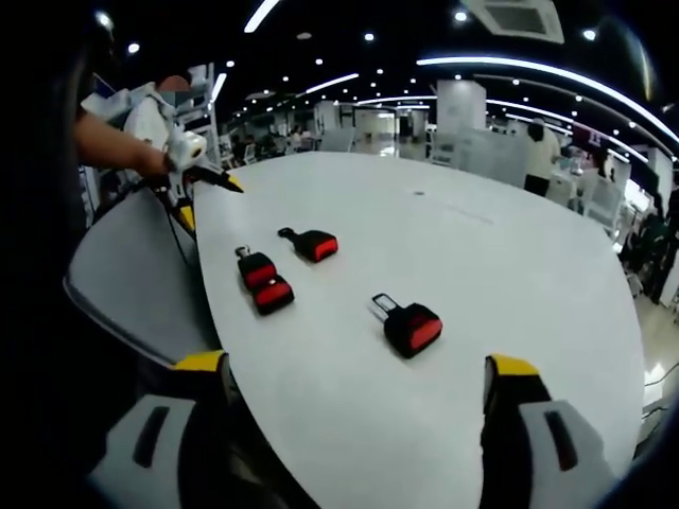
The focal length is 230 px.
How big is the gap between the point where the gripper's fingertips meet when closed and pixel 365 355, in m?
0.09

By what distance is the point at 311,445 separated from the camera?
0.436ft

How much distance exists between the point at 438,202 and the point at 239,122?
6801 mm

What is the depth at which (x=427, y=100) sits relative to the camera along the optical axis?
4770mm

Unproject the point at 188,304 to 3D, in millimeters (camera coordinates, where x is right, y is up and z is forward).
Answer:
(-233, -67, 262)

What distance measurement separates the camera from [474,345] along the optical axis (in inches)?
8.06

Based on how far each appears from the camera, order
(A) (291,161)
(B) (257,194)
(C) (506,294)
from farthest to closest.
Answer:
1. (A) (291,161)
2. (B) (257,194)
3. (C) (506,294)

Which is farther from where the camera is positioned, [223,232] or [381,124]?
[381,124]

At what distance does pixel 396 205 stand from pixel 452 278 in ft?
1.01

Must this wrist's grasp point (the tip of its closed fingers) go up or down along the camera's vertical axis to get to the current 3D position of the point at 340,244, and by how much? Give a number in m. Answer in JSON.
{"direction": "up", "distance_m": 0.088}

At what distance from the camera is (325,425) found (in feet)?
0.49

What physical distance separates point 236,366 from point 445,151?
330.0cm

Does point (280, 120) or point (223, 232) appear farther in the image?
point (280, 120)

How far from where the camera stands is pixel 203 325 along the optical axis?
26.2 cm

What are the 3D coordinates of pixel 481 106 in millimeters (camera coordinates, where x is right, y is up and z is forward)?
(3103, 3547, 3602)

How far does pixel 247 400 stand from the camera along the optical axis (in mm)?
166

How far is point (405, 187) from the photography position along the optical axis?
2.345 feet

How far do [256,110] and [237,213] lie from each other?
6.58 m

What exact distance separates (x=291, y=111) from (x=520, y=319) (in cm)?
701.1

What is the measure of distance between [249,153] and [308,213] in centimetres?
562.5

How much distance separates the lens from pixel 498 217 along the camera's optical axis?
490mm

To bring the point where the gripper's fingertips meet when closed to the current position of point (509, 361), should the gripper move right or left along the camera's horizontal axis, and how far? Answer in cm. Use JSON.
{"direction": "right", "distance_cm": 7.2}

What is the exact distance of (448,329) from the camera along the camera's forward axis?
22.9 cm

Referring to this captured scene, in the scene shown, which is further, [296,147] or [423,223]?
[296,147]

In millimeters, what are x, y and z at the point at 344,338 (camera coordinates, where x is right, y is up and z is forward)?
(-4, -86, 231)

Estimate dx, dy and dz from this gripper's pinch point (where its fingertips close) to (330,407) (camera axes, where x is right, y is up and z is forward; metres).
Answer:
(-0.019, -0.069, 0.039)

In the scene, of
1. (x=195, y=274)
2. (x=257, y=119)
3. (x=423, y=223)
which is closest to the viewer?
(x=195, y=274)
